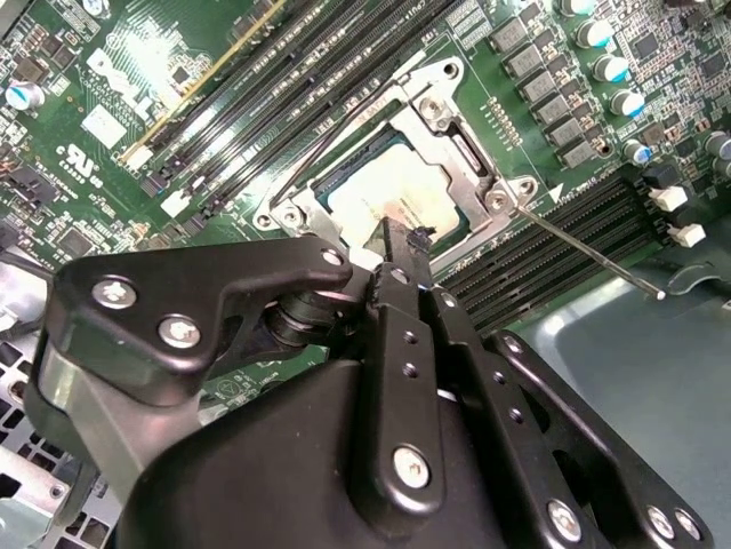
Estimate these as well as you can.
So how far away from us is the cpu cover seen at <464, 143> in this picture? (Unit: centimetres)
About 17.2 cm
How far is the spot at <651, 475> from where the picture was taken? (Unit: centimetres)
About 8.9 cm
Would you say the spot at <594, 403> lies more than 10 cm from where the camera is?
Yes
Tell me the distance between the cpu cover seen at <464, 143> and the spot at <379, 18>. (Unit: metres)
About 0.053 m
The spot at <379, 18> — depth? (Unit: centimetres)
About 15.2 cm
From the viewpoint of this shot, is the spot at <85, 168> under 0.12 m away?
No
